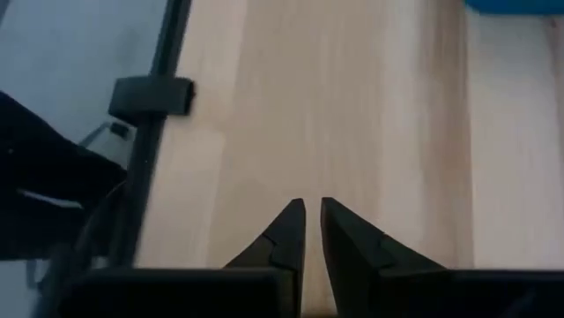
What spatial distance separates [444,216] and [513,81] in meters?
0.09

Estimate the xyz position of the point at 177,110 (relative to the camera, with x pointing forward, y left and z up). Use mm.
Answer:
(186, 69, 32)

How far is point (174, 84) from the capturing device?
192 millimetres

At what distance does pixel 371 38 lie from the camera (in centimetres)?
18.2

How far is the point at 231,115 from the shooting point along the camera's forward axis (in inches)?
7.33

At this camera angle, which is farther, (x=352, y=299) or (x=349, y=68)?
(x=349, y=68)

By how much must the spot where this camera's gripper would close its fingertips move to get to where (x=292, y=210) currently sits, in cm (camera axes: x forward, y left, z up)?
(-1.8, 0.8, 0.2)

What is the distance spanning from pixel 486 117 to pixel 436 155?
1.41 inches

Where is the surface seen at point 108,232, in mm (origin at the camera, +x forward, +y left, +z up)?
(174, 107, -45)

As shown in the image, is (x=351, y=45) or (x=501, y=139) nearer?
(x=501, y=139)

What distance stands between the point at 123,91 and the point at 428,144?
19.9 centimetres

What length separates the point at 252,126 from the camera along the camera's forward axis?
7.15 inches

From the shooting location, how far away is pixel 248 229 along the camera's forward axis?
0.17 meters

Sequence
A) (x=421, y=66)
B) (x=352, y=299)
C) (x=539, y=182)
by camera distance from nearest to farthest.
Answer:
(x=352, y=299) < (x=539, y=182) < (x=421, y=66)

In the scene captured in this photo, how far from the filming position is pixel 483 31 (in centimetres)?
17.1

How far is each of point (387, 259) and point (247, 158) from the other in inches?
4.97

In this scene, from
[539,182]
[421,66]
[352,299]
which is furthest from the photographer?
[421,66]

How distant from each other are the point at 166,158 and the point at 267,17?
12.0 centimetres

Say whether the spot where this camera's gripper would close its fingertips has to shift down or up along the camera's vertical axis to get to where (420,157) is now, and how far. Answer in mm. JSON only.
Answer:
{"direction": "up", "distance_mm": 20}

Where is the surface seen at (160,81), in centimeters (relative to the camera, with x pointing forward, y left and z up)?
(19.4, 8.3, 5.3)

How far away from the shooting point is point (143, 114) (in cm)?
19.2

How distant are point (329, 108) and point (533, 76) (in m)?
0.12

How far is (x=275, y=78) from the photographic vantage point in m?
0.19

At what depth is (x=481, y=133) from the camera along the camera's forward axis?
0.16 m

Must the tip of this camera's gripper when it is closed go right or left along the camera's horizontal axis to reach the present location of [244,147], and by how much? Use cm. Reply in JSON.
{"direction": "left", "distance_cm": 3.5}

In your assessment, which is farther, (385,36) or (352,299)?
(385,36)

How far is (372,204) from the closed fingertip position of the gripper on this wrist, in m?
0.06
